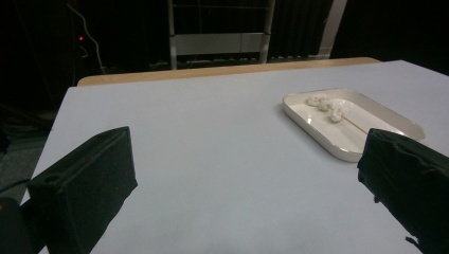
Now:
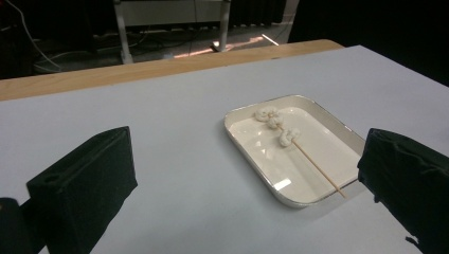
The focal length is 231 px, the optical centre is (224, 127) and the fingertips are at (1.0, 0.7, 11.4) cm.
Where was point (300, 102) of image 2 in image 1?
[347, 93]
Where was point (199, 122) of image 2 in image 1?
[260, 104]
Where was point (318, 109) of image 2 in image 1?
[364, 99]
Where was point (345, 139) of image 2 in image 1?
[393, 121]
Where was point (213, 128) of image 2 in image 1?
[271, 109]
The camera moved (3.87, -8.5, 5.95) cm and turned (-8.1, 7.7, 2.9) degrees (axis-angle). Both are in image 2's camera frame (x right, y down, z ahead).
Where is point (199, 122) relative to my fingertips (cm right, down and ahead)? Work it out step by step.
Match in image 1: (260, 104)
Lens distortion: small
Corrected for the turn = (260, 104) rotated by (8.1, -7.7, -2.9) degrees = (227, 70)
Shift in y = 70 - 122 = -52 px
Pixels from centre = 70 - 127 = -57 px
Depth = (focal length * move down - pixels from centre * move ahead) / shift = (231 * (-8.5) - (-57) * 5.95) / (-52) = (-1963.5 - (-339.15)) / (-52) = -1624.35 / (-52) = 31.2 cm
Right of the camera = (x - centre x) * depth / focal length = (199 - 224) * 31.2 / 231 = -3.4 cm
Down from the camera = (y - centre y) * depth / focal length = (122 - 127) * 31.2 / 231 = -0.7 cm
Offset = (right, down, depth) - fingertips = (-3.4, -0.7, 31.2) - (1.0, 0.7, 11.4) = (-4.4, -1.4, 19.8) cm
Would the fingertips close on that exact spot? no
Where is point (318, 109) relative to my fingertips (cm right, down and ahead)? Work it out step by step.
Match in image 1: (364, 99)
Lens distortion: small
Corrected for the turn = (364, 99) rotated by (8.1, -7.7, -2.9) degrees = (325, 62)
Shift in y = 62 - 109 = -47 px
Pixels from centre = 62 - 127 = -65 px
Depth = (focal length * move down - pixels from centre * move ahead) / shift = (231 * (-8.5) - (-65) * 5.95) / (-47) = (-1963.5 - (-386.75)) / (-47) = -1576.75 / (-47) = 33.5 cm
Right of the camera = (x - centre x) * depth / focal length = (318 - 224) * 33.5 / 231 = 13.6 cm
Down from the camera = (y - centre y) * depth / focal length = (109 - 127) * 33.5 / 231 = -2.6 cm
Offset = (right, down, depth) - fingertips = (13.6, -2.6, 33.5) - (1.0, 0.7, 11.4) = (12.6, -3.3, 22.1) cm
Would the fingertips close on that exact spot? no
